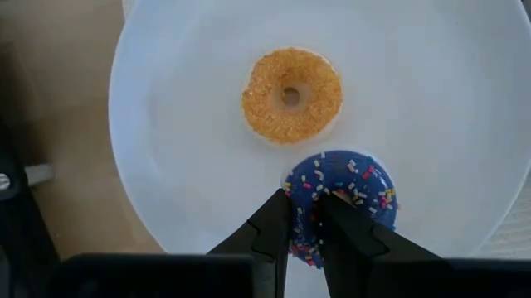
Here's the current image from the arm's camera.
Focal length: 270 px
The small orange donut near [292, 95] less wide than 3 cm? (Y/N)
Answer: N.
The small orange donut near [292, 95] is how far from the blue sprinkled donut near [340, 170]? A rough figure will do.
Answer: Approximately 5 cm.
